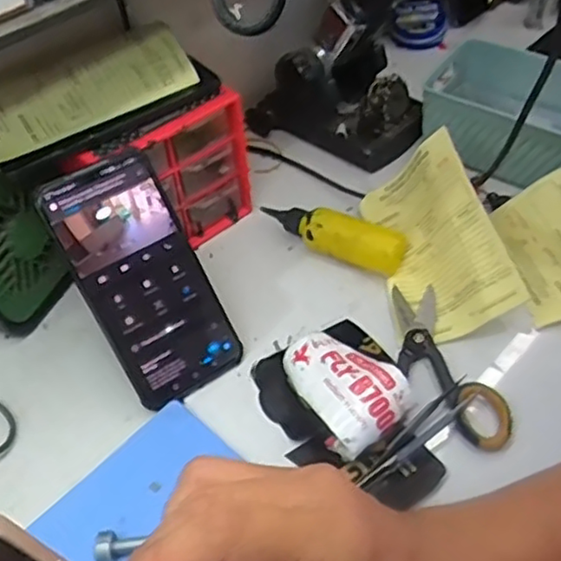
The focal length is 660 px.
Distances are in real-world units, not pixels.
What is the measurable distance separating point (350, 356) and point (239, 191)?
19.4 cm

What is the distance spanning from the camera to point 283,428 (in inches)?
17.32

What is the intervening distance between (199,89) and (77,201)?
5.10 inches

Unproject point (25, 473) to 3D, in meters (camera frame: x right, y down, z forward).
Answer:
(-0.162, 0.123, 0.433)

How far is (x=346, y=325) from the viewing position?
495 mm

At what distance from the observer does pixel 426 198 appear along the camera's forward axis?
0.516 metres

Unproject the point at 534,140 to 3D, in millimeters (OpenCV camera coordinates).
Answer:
(218, -120, 551)

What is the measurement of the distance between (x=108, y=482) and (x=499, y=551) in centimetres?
24.2

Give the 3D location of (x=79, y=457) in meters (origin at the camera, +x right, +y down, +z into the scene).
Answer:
(-0.129, 0.114, 0.436)

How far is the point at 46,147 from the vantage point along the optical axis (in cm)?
44.6

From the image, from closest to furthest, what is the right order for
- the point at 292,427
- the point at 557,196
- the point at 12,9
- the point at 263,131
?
the point at 12,9 < the point at 292,427 < the point at 557,196 < the point at 263,131

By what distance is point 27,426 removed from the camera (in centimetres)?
45.2

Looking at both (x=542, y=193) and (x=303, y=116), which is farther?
(x=303, y=116)

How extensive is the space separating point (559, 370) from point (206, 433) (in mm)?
250

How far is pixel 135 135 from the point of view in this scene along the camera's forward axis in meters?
0.465

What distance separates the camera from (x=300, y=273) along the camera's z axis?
529 mm

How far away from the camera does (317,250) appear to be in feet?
1.732

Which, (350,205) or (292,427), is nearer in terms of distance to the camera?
(292,427)

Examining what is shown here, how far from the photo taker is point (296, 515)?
0.824ft

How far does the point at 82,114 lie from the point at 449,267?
28.4cm

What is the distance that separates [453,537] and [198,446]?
18.6 cm

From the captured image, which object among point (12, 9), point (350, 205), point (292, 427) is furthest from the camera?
point (350, 205)
